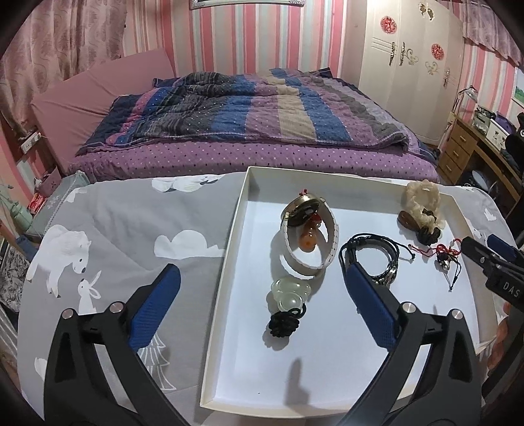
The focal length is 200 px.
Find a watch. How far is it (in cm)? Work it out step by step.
Position in the image: (303, 207)
Edges: (309, 193), (309, 276)
Size in the image = 276 - 193 = 83 px
Real size: about 7.7 cm
Depth = focal length * real size / size in the image = 200 * 7.7 / 83 = 18.6 cm
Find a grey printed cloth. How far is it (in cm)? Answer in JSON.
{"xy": [110, 240], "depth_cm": 19.5}
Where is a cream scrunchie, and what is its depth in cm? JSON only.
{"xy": [422, 194], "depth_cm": 21.3}
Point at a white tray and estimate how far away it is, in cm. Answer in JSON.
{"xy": [317, 372], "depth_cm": 11.9}
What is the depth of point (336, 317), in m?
0.15
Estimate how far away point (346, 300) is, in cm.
16.2
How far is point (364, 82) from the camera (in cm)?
163.8
